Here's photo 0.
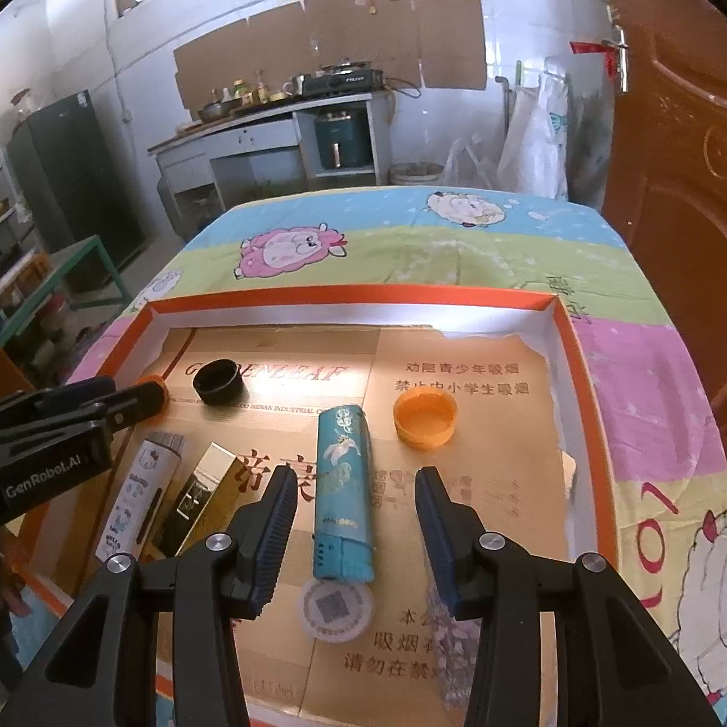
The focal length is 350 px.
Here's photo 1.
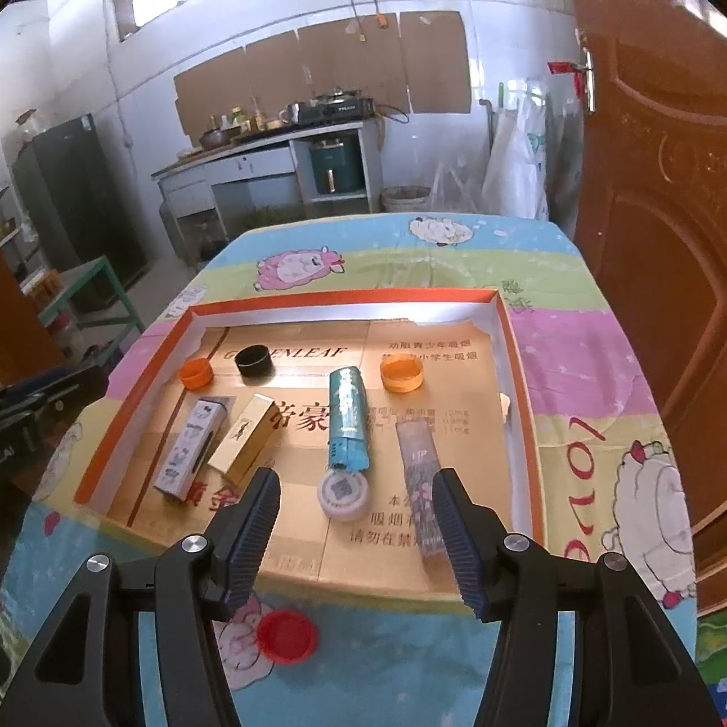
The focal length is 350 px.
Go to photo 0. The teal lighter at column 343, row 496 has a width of 0.9 inches.
